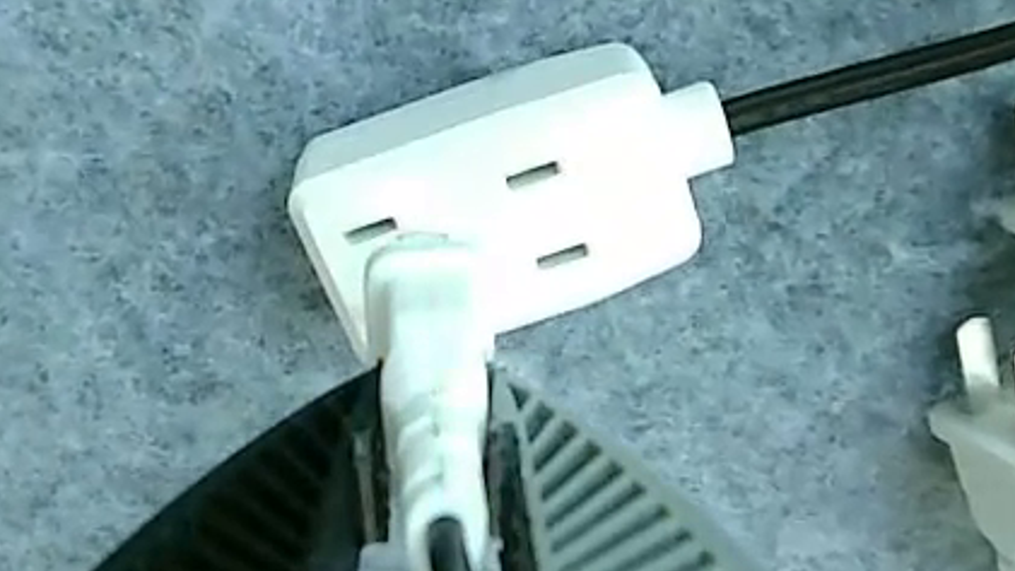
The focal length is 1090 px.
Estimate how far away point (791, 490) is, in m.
0.182
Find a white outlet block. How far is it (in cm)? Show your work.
Pixel: (517, 196)
Endpoints: (479, 81), (556, 314)
Apparent size = sqrt((556 - 479)^2 + (314 - 81)^2) = 245 px
Actual size ≈ 3.3 cm
Distance from the camera = focal length * actual size / apparent size = 1090 * 3.3 / 245 = 14.7 cm
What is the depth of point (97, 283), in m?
0.160
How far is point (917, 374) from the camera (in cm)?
17.4
